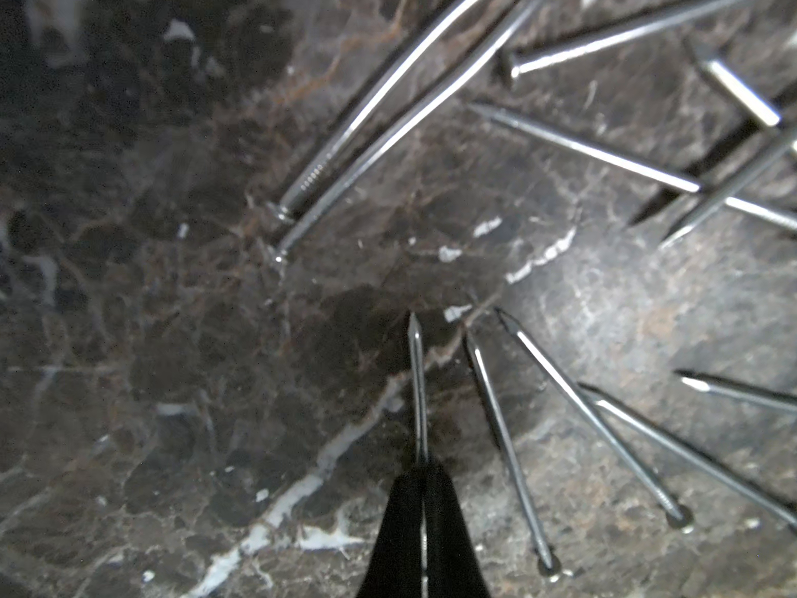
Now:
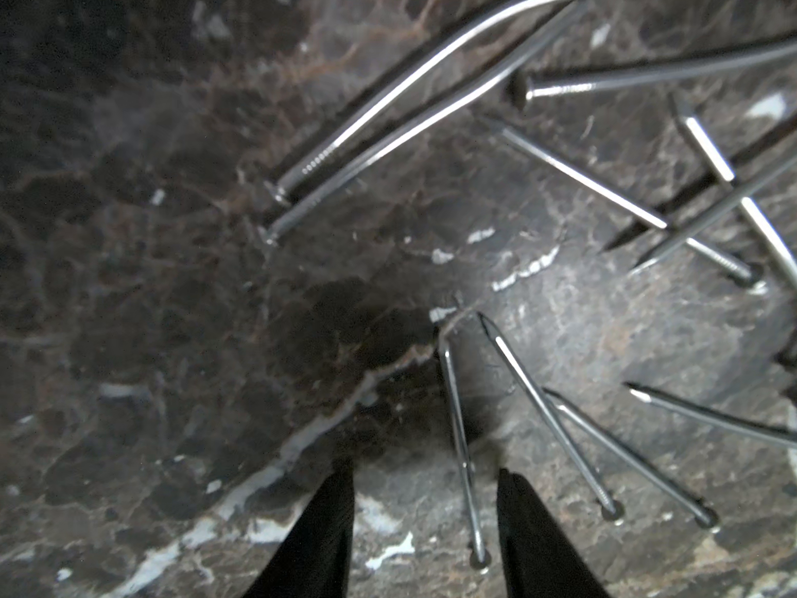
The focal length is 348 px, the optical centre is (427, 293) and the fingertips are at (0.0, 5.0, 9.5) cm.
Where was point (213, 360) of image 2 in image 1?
[247, 376]
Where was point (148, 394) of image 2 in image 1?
[196, 411]
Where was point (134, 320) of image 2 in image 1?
[177, 344]
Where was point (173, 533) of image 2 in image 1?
[232, 540]
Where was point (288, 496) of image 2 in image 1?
[329, 503]
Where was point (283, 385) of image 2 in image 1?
[312, 396]
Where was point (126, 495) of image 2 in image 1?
[189, 505]
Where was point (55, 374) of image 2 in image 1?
[121, 397]
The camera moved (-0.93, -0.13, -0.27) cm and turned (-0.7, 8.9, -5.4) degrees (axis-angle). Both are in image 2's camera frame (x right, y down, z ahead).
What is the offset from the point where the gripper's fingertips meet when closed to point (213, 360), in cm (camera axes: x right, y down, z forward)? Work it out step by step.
Same point in image 1: (247, 376)
Lens distortion: small
Corrected for the turn = (247, 376) rotated by (0.7, -8.9, 5.4) degrees = (165, 358)
Disparity in x = 165 - 213 = -48 px
Pixels from centre = 165 - 427 = -262 px
Depth = (focal length × move right - pixels from centre × move ahead) / disparity = (348 × (-0.93) - (-262) × (-0.27)) / (-48) = (-323.64 - 70.74) / (-48) = -394.38 / (-48) = 8.2 cm
Right of the camera = (x - centre x) × depth / focal length = (213 - 427) × 8.2 / 348 = -5.0 cm
Down from the camera = (y - centre y) × depth / focal length = (360 - 293) × 8.2 / 348 = 1.6 cm
Offset = (right, down, depth) - fingertips = (-5.0, 1.6, 8.2) - (0.0, 5.0, 9.5) = (-5.0, -3.4, -1.3) cm
Between the fingers? no
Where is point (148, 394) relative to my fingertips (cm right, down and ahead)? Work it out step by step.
Same point in image 1: (196, 411)
Lens distortion: small
Corrected for the turn = (196, 411) rotated by (0.7, -8.9, 5.4) degrees = (98, 394)
Disparity in x = 98 - 148 = -50 px
Pixels from centre = 98 - 427 = -329 px
Depth = (focal length × move right - pixels from centre × move ahead) / disparity = (348 × (-0.93) - (-329) × (-0.27)) / (-50) = (-323.64 - 88.83) / (-50) = -412.47 / (-50) = 8.2 cm
Right of the camera = (x - centre x) × depth / focal length = (148 - 427) × 8.2 / 348 = -6.6 cm
Down from the camera = (y - centre y) × depth / focal length = (394 - 293) × 8.2 / 348 = 2.4 cm
Offset = (right, down, depth) - fingertips = (-6.6, 2.4, 8.2) - (0.0, 5.0, 9.5) = (-6.6, -2.6, -1.3) cm
Between the fingers? no
